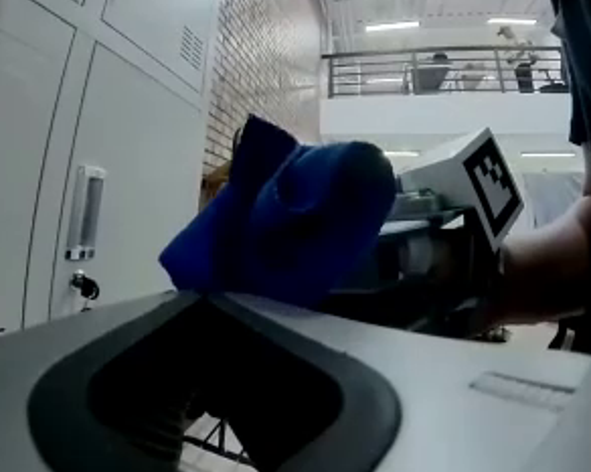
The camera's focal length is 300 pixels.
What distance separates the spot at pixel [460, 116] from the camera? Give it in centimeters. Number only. 468.5
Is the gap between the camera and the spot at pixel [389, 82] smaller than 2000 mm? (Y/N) N
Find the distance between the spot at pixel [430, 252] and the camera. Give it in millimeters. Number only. 181
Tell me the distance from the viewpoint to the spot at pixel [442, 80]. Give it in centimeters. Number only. 494.9
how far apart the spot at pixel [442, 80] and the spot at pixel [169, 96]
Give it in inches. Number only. 231.5
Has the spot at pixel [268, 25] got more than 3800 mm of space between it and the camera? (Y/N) N
